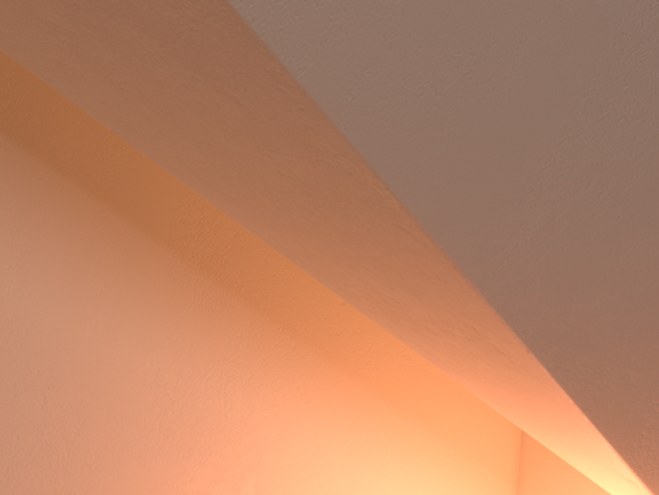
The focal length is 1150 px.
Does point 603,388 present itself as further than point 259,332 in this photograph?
No

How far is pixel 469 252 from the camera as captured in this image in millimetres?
1488

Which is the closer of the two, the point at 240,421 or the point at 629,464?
the point at 629,464

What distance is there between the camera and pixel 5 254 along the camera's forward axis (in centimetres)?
222

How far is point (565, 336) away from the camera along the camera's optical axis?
5.52ft

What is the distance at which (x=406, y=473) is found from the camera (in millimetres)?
2711

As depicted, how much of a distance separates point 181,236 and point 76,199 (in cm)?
24

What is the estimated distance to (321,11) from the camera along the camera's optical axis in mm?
1172

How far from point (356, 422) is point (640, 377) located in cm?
93

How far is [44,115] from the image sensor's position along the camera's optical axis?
2.26 meters

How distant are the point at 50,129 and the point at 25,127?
50 millimetres

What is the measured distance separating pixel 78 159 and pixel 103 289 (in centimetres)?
27

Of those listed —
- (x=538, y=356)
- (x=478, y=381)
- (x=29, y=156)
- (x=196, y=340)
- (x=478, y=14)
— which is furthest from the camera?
(x=196, y=340)

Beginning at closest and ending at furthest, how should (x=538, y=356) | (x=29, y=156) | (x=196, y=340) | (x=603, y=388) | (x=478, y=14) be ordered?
(x=478, y=14) < (x=538, y=356) < (x=603, y=388) < (x=29, y=156) < (x=196, y=340)

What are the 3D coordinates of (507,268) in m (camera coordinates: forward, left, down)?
(1.54, -0.23, 0.03)

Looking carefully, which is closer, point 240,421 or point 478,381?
point 478,381

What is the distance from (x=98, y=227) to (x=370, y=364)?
2.37 ft

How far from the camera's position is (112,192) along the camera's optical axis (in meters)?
2.33

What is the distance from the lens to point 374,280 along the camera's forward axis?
175cm

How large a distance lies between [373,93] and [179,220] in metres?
1.20

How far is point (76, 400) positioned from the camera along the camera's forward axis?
90.6 inches

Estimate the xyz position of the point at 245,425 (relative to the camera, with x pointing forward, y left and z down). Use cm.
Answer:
(249, 18, 39)

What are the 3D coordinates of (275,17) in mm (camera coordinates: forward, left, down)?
(1158, 54, -229)
